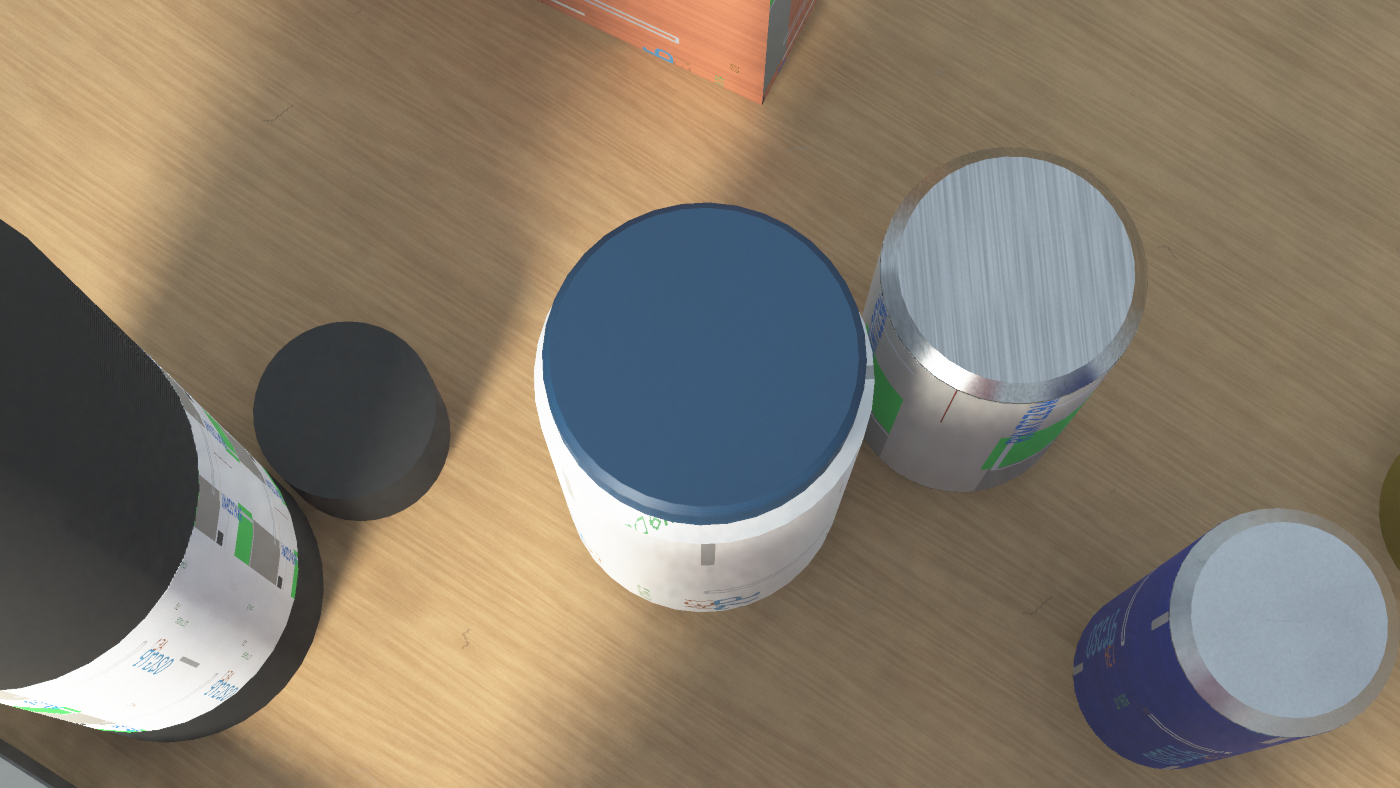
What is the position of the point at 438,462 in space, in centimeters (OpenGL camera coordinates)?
(-7.7, -2.0, -60.3)

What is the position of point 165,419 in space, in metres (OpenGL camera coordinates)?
(-0.112, -0.005, -0.430)

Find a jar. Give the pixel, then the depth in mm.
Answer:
[703, 402], 467 mm

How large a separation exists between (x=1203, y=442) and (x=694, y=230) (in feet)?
0.696

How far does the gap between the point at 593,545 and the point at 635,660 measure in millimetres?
51

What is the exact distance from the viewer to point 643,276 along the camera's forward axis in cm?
47.4

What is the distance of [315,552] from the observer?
23.55 inches

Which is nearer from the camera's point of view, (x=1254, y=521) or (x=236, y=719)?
(x=1254, y=521)

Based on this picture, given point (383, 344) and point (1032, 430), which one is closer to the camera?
point (1032, 430)

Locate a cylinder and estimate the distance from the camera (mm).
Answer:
(352,421), 580 mm

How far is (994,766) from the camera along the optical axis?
59.2cm

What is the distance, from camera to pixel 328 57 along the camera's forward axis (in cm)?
64.4

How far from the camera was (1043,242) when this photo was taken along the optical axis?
0.501 meters

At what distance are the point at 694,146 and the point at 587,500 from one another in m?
0.185

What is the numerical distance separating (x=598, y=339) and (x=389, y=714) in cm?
17.7

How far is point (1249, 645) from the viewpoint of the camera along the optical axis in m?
0.466

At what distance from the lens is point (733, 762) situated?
1.942 ft

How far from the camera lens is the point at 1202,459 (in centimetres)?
61.3

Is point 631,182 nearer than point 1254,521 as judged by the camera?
No
